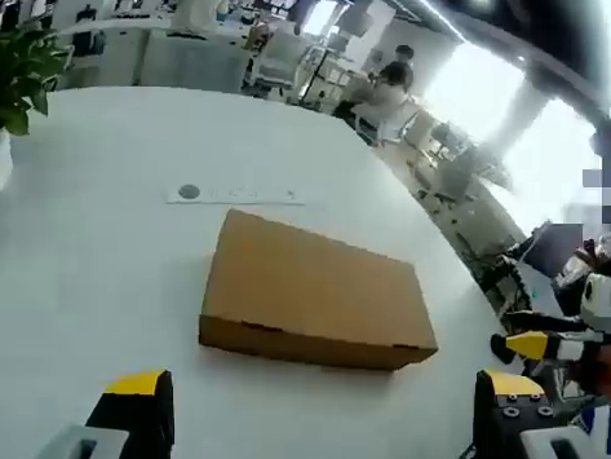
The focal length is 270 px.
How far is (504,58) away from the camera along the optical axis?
3030 millimetres

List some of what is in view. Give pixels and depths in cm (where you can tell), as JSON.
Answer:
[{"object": "white table", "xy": [85, 265], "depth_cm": 42.0}, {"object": "round socket", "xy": [190, 192], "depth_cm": 64.6}, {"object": "closed brown cardboard shoe box", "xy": [311, 294]}]

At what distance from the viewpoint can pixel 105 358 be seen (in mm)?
292

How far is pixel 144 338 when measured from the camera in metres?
0.359

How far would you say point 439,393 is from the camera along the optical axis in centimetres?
43.3

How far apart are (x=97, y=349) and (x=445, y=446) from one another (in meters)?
0.599

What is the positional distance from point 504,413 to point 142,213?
67.3cm

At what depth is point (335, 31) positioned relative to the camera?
3687mm

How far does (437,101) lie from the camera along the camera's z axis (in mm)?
4263

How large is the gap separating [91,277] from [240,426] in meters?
0.399

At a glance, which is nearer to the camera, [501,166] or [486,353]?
[486,353]

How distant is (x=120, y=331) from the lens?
34.7 cm

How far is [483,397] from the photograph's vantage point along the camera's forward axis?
74mm

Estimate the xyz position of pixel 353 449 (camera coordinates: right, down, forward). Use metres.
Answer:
(0.066, 0.316, 0.296)

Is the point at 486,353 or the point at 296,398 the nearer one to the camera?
the point at 296,398

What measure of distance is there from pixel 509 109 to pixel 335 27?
3156 mm

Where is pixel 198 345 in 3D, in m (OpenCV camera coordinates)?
(-0.178, 0.185, 0.391)

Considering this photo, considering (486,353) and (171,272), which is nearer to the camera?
(171,272)
